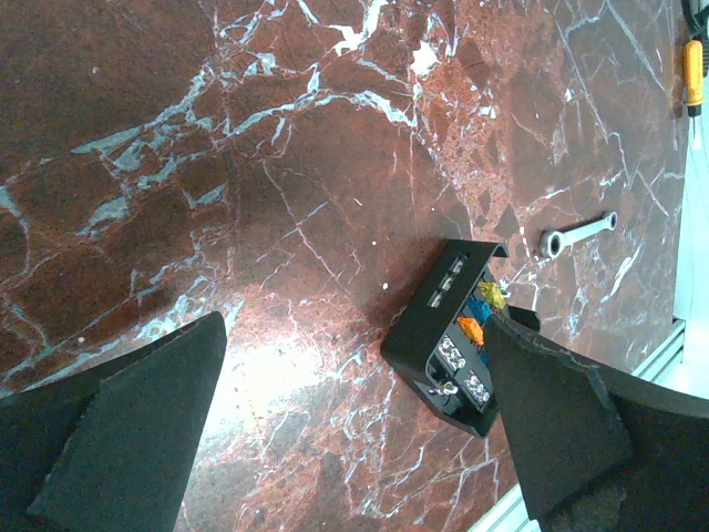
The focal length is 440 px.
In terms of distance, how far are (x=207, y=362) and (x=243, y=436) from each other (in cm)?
6.7

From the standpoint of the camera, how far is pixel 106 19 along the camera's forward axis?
0.14 meters

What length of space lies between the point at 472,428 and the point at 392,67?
0.655 ft

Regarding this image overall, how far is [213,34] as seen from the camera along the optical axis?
0.517 ft

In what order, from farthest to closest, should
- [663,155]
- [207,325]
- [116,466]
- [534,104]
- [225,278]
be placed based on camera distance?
[663,155]
[534,104]
[225,278]
[207,325]
[116,466]

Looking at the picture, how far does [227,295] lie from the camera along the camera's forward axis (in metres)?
0.17

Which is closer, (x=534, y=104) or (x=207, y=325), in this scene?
(x=207, y=325)

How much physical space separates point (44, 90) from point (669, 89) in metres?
0.59

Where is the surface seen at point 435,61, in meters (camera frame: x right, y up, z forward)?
(0.044, 0.112, 0.235)

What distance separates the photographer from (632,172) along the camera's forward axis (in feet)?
1.45

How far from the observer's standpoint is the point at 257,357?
18.6 centimetres

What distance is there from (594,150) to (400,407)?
290mm

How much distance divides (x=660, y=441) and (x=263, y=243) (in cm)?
14.8

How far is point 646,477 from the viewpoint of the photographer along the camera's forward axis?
72 mm

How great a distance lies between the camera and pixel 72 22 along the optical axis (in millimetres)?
130

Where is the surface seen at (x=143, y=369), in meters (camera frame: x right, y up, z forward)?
(-0.047, -0.023, 0.096)

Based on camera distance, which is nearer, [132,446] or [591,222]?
[132,446]

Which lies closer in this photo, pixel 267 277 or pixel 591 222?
pixel 267 277

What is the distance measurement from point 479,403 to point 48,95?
0.25 meters

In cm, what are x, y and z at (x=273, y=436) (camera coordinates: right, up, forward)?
(-3.8, -7.7, 19.6)

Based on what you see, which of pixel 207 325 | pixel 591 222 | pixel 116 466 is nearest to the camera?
pixel 116 466

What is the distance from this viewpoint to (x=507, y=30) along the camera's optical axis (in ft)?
0.90

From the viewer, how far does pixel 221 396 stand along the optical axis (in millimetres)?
178
